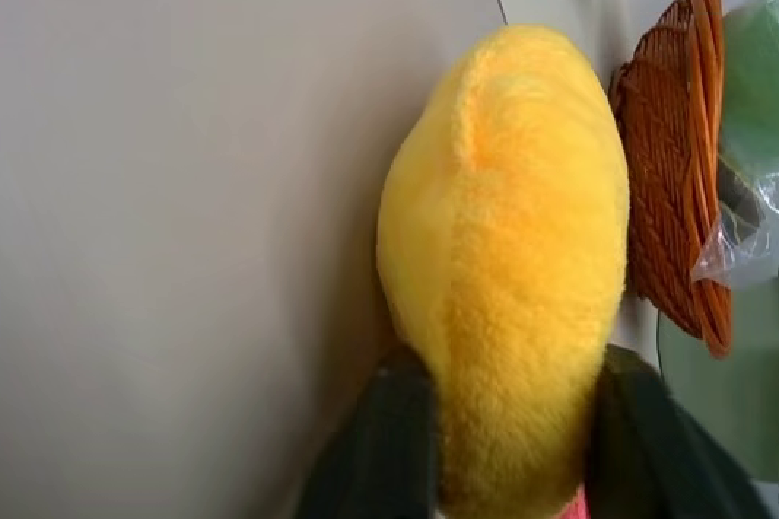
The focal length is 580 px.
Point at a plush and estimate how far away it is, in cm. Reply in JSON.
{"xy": [509, 258], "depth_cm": 7.7}
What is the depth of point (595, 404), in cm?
8.3
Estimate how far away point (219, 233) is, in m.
0.080
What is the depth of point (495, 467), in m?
0.079
